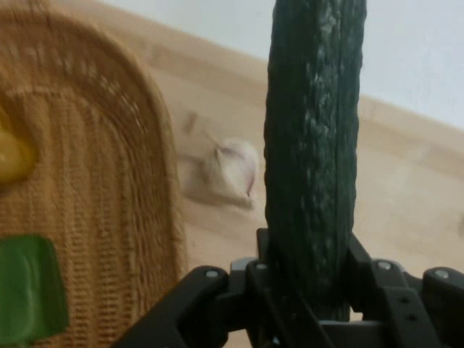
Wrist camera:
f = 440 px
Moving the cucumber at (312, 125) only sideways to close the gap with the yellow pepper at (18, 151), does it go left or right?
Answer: left
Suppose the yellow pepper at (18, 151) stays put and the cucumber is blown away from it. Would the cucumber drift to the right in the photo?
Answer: yes
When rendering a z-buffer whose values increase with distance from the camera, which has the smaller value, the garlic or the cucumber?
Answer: the cucumber
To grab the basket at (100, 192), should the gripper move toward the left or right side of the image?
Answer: left
